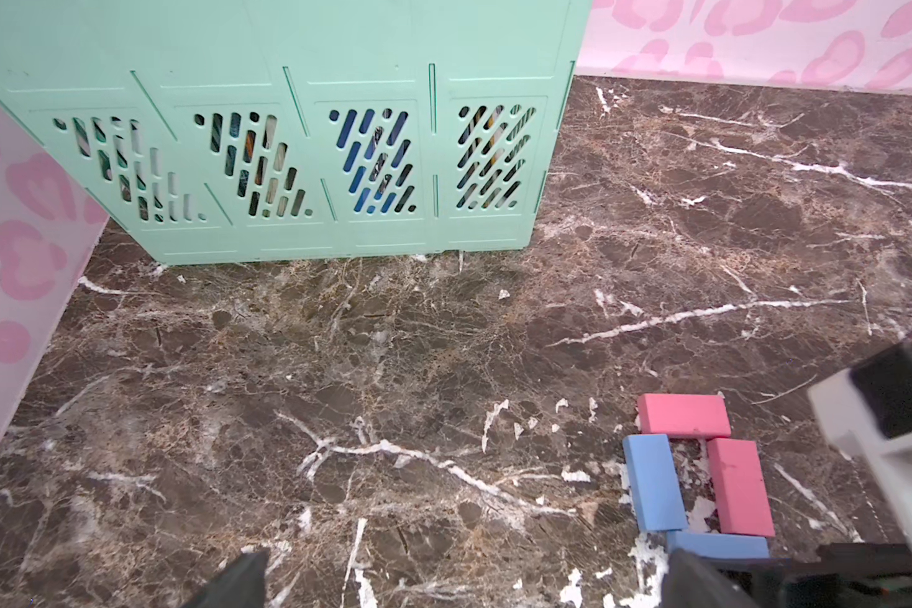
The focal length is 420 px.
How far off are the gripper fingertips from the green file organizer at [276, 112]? 26.2 centimeters
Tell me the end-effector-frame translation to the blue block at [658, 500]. right 13.2 centimeters, down 13.3 centimeters and forward 14.5 centimeters
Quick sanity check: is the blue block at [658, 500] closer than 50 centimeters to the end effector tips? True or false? true
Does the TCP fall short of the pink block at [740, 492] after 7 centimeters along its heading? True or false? true
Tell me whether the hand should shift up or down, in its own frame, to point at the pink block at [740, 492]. down
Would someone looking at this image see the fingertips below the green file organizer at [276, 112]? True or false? true
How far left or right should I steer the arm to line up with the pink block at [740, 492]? right 19.2 centimeters
